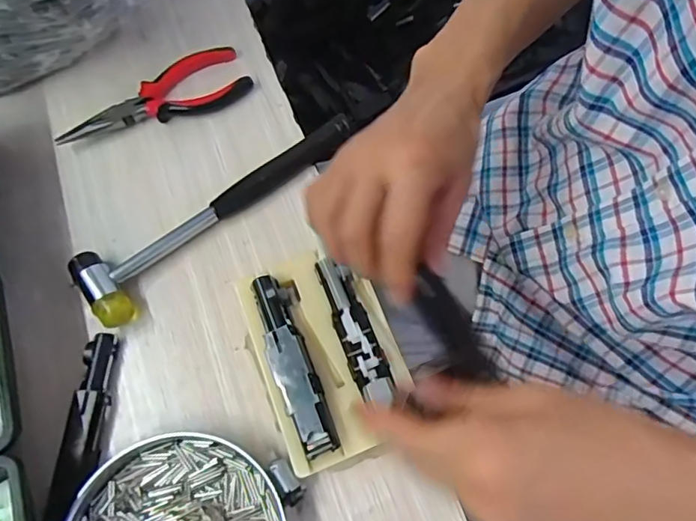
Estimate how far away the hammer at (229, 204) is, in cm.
40.0
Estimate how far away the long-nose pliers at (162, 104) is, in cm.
44.5
